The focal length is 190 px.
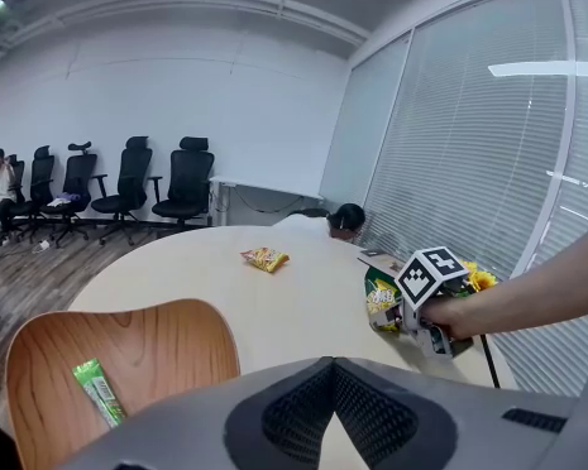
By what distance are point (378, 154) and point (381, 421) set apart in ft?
4.946

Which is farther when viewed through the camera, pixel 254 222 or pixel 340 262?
pixel 254 222

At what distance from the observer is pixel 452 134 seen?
70.5 centimetres

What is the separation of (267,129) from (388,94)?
1.404 metres

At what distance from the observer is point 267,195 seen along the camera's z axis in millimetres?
2291

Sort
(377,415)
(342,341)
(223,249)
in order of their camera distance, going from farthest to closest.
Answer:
(223,249) → (342,341) → (377,415)

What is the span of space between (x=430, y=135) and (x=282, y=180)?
174.6cm

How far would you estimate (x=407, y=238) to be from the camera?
927mm

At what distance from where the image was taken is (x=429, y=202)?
81.5cm

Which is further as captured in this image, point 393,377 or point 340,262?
point 340,262

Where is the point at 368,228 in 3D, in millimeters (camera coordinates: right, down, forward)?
(529, -60, 1304)

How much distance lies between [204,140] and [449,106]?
2.300 metres

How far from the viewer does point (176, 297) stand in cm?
32.4

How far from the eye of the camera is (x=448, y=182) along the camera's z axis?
2.351 feet

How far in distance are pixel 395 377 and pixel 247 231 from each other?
689 millimetres

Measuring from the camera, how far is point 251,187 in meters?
2.230

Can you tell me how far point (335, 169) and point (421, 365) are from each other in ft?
6.522

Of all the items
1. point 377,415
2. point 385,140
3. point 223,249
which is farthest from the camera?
point 385,140

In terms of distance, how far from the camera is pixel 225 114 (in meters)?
2.096

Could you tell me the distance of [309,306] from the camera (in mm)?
365

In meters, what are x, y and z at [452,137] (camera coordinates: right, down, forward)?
(0.733, -0.516, 0.705)

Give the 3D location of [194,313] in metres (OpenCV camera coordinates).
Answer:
(-0.115, 0.084, 0.197)

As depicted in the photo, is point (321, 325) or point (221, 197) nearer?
point (321, 325)
